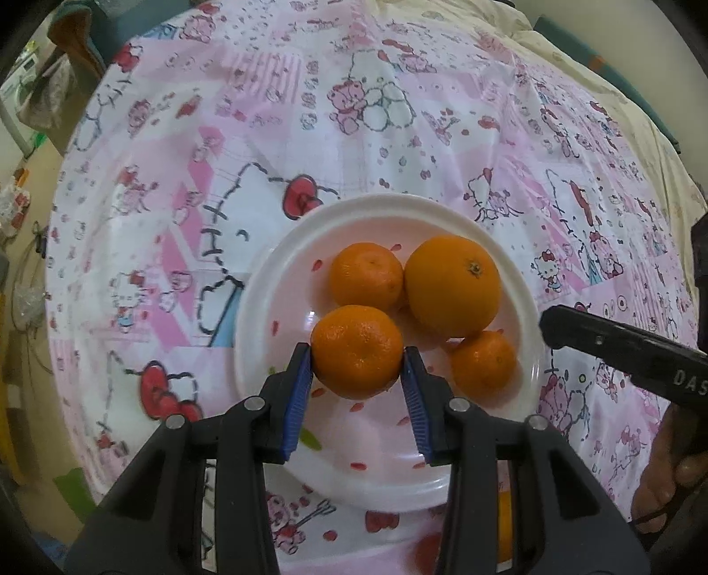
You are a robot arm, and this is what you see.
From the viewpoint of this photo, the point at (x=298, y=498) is 11.8 cm away.
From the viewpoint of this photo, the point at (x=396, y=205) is 18.0 cm away.
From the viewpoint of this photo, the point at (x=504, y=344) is 14.8 cm away.
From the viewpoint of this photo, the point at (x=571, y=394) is 16.4 cm away.
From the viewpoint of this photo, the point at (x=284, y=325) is 15.1 cm away.
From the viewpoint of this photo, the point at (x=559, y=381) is 16.9 cm away.
